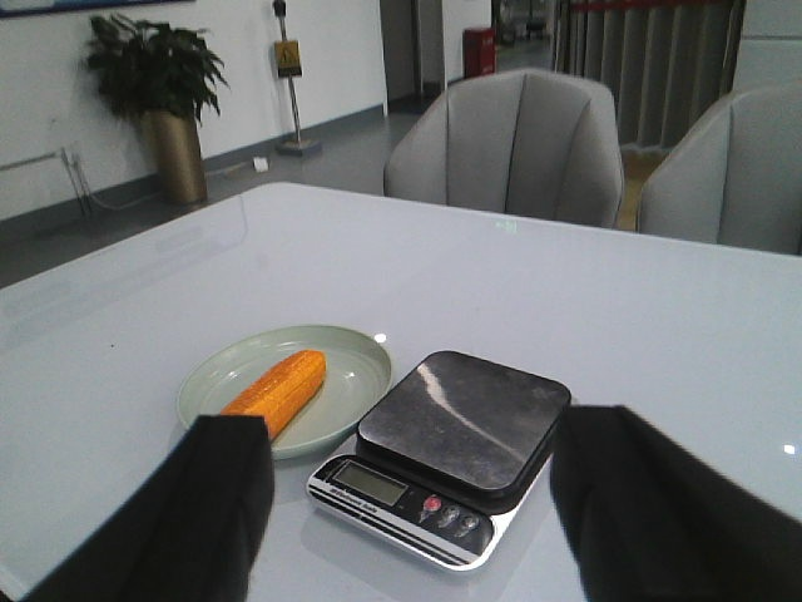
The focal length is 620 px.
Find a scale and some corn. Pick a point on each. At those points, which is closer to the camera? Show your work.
Scale: pixel (439, 467), depth ≈ 44.1 cm
Corn: pixel (277, 395), depth ≈ 52.9 cm
Comparison: 44.1 < 52.9
Answer: scale
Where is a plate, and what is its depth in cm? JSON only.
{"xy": [357, 363], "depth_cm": 61.7}
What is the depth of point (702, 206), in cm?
105.2
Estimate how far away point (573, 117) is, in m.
1.161
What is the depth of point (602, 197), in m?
1.084
